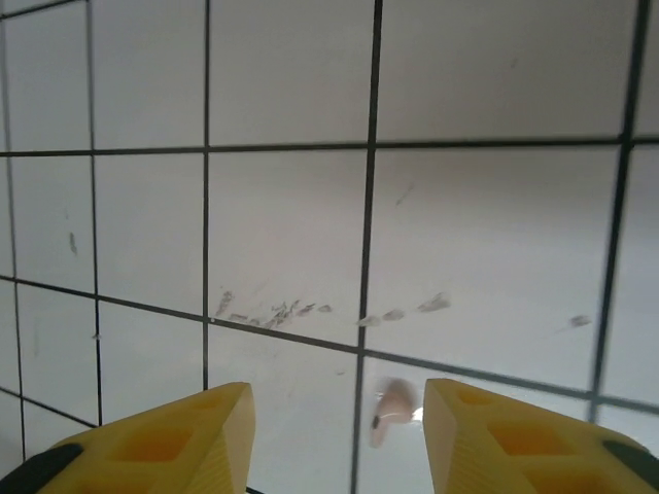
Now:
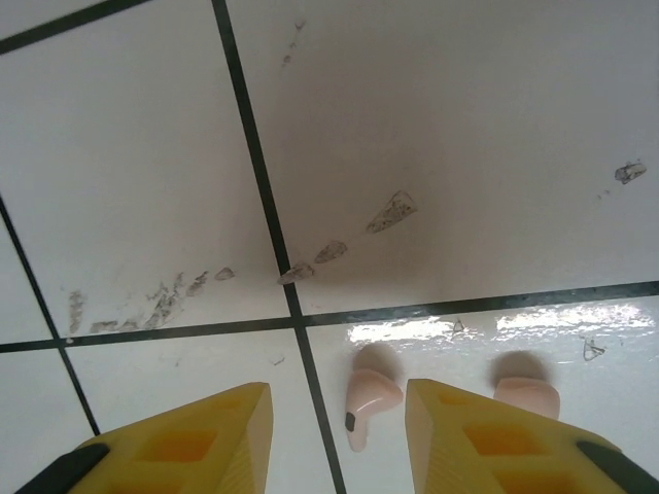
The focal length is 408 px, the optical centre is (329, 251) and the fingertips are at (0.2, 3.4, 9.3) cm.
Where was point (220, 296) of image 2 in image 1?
[317, 322]
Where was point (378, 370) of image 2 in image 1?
[402, 396]
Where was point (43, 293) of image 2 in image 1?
[208, 287]
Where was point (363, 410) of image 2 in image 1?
[386, 417]
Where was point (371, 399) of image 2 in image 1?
[393, 412]
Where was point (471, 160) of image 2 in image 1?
[487, 287]
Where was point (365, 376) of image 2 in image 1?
[393, 397]
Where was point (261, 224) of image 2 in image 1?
[356, 286]
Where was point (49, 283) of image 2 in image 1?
[215, 281]
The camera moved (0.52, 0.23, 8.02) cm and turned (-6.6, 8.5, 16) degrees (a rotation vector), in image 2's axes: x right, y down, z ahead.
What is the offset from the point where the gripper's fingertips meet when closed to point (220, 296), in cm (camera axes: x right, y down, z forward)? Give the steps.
Match in image 1: (317, 322)
Lens distortion: small
With the camera's turn undone = (317, 322) rotated by (6.6, -8.5, -16) degrees = (271, 284)
Shift in x = 271 - 220 = 51 px
Pixels from centre = 271 - 329 = -58 px
Depth = (focal length * move right - pixels from centre * move ahead) / shift = (408 * 0.52 - (-58) * 8.02) / 51 = (212.16 - (-465.16)) / 51 = 677.32 / 51 = 13.3 cm
Right of the camera = (x - centre x) * depth / focal length = (220 - 329) * 13.3 / 408 = -3.6 cm
Down from the camera = (y - centre y) * depth / focal length = (296 - 251) * 13.3 / 408 = 1.5 cm
From the fingertips = (right, down, depth) - fingertips = (-3.6, 1.5, 13.3) - (0.2, 3.4, 9.3) = (-3.8, -1.9, 4.0) cm
Is that point where the fingertips would close? no
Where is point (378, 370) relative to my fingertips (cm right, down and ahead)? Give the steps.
Match in image 1: (402, 396)
Lens distortion: small
With the camera's turn undone = (402, 396) rotated by (6.6, -8.5, -16) degrees = (369, 327)
Shift in y = 327 - 370 = -43 px
Pixels from centre = 327 - 251 = 76 px
Depth = (focal length * move down - pixels from centre * move ahead) / shift = (408 * 0.23 - 76 * 8.02) / (-43) = (93.84 - 609.52) / (-43) = -515.68 / (-43) = 12.0 cm
Right of the camera = (x - centre x) * depth / focal length = (378 - 329) * 12.0 / 408 = 1.4 cm
Down from the camera = (y - centre y) * depth / focal length = (370 - 251) * 12.0 / 408 = 3.5 cm
From the fingertips = (right, down, depth) - fingertips = (1.4, 3.5, 12.0) - (0.2, 3.4, 9.3) = (1.2, 0.1, 2.7) cm
Is that point where the fingertips would close? no
